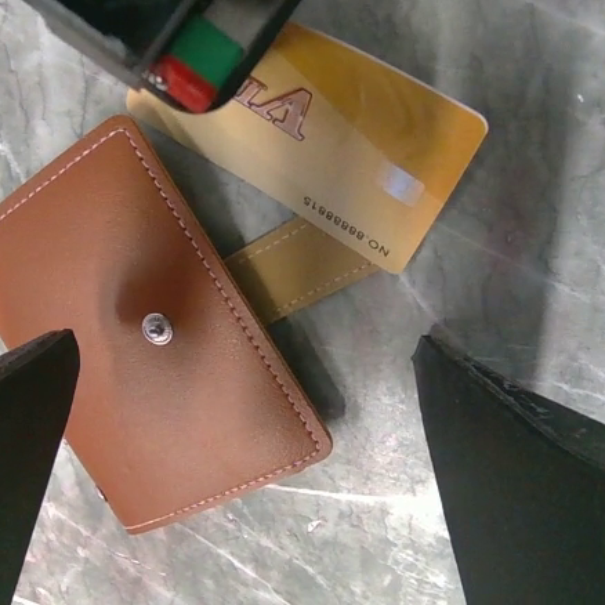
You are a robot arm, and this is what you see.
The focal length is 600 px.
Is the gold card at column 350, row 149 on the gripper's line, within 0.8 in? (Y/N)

N

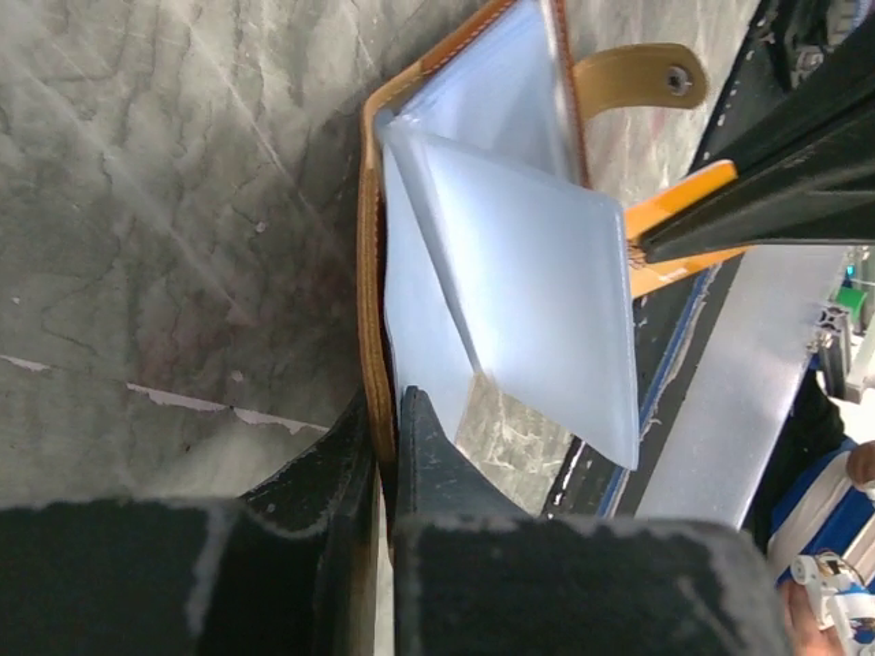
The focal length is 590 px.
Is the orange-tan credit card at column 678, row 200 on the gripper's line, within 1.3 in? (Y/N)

N

